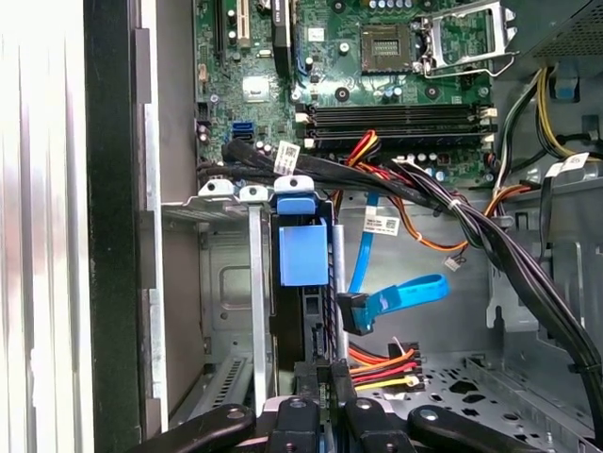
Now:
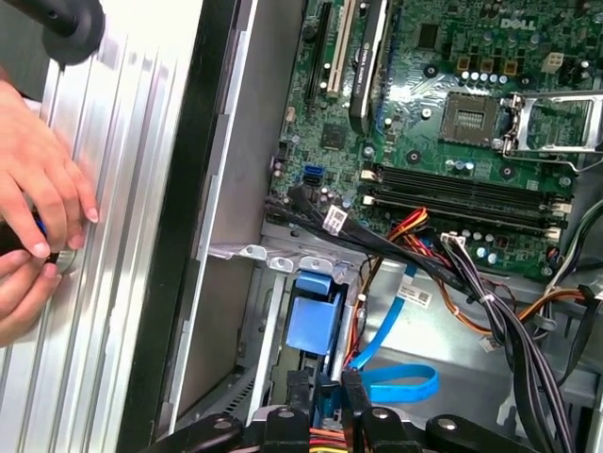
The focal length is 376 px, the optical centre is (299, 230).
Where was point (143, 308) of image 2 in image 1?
[90, 287]
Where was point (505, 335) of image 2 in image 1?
[480, 235]
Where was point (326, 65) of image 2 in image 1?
[230, 13]
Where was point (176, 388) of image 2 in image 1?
[159, 377]
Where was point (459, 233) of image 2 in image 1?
[405, 157]
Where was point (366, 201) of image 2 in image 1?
[307, 144]
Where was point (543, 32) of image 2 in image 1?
out of view
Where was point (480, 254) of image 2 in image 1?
[429, 173]
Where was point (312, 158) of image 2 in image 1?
[237, 115]
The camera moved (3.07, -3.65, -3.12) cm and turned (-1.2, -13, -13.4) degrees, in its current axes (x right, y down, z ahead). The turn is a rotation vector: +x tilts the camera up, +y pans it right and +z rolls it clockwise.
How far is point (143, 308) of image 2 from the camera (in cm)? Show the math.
Same point in image 1: (90, 287)
Lens distortion: small
Without the rotation = (90, 287) rotated by (1.2, 13, 13.4) degrees = (185, 238)
Parallax in y = 238 − 308 = -70 px
Pixels from centre = 238 − 230 = 8 px
Depth = (focal length × move down − pixels from centre × move ahead) ÷ parallax = (376 × (-3.65) − 8 × (-3.12)) ÷ (-70) = (-1372.4 − (-24.96)) ÷ (-70) = -1347.44 ÷ (-70) = 19.2 cm
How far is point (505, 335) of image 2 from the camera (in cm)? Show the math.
Same point in image 1: (480, 235)
Lens distortion: small
Without the rotation = (480, 235) rotated by (1.2, 13, 13.4) degrees = (593, 286)
Parallax in x = 593 − 505 = 88 px
Pixels from centre = 593 − 299 = 294 px
Depth = (focal length × move right − pixels from centre × move ahead) ÷ parallax = (376 × 3.07 − 294 × (-3.12)) ÷ 88 = (1154.32 − (-917.28)) ÷ 88 = 2071.6 ÷ 88 = 23.5 cm
